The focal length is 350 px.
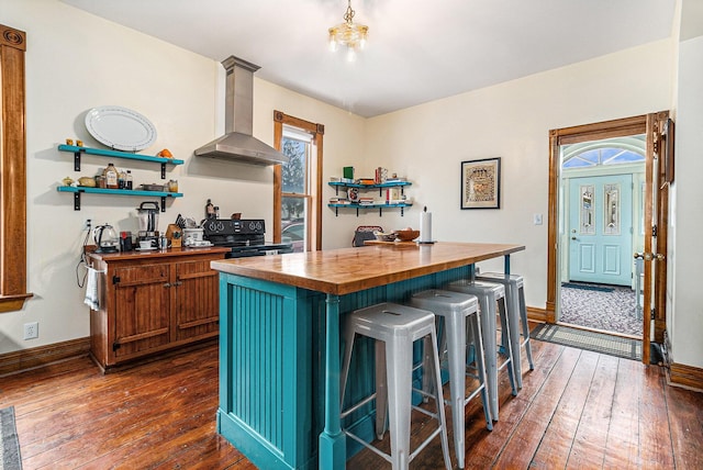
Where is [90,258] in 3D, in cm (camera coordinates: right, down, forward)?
(-210, 19, 281)

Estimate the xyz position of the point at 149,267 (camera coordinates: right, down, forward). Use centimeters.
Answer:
(-158, 25, 273)

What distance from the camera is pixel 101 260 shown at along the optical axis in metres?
2.54

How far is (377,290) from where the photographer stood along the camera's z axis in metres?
1.83

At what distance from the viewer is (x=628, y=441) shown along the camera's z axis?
5.93 ft

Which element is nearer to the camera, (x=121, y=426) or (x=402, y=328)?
(x=402, y=328)

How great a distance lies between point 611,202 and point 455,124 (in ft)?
12.0

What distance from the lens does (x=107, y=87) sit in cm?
304

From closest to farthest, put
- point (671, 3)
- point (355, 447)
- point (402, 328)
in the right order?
point (402, 328) → point (355, 447) → point (671, 3)

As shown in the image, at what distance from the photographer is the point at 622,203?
239 inches

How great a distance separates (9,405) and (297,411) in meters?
2.02

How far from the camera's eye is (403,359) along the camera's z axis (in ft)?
4.53

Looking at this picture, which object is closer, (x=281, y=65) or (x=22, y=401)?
(x=22, y=401)

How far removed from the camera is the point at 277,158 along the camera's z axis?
388 centimetres

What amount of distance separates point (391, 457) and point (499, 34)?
3447mm

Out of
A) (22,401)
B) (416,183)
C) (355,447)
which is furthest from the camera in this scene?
(416,183)

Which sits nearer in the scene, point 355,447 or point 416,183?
point 355,447

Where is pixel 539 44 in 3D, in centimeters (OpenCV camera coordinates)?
(181, -183, 335)

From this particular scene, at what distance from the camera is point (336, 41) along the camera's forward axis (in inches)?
104

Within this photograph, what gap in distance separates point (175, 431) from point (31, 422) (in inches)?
33.2

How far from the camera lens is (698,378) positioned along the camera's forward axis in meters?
2.36

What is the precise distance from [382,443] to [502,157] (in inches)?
142

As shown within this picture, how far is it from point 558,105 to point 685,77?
1.48 m
